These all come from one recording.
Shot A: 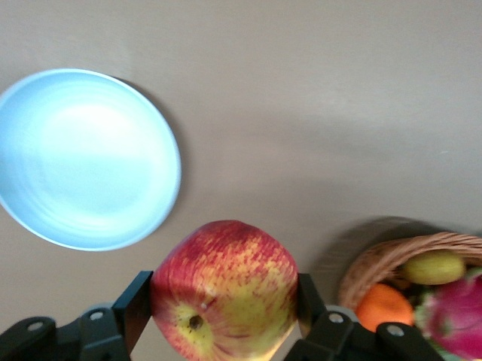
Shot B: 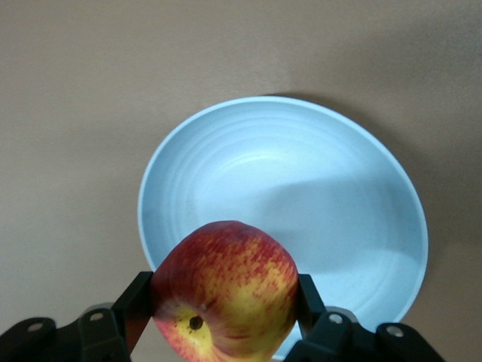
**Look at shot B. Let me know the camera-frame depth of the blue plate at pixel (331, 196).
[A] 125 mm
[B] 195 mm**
B

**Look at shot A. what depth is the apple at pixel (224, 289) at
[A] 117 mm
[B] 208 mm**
A

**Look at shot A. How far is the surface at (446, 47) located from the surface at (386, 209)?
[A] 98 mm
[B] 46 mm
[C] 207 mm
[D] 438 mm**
C

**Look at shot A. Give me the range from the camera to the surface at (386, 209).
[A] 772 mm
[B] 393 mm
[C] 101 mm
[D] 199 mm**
B

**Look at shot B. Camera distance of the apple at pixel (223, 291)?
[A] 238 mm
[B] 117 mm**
B

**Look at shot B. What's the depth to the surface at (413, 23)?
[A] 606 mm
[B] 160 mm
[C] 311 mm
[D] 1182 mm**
B

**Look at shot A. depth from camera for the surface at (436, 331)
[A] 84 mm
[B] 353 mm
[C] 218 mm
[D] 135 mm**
B

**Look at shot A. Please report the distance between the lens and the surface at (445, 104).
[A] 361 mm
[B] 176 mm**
A

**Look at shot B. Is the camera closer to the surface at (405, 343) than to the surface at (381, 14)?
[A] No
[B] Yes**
B

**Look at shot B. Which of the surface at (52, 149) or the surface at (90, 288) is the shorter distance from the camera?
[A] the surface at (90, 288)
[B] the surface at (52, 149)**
B

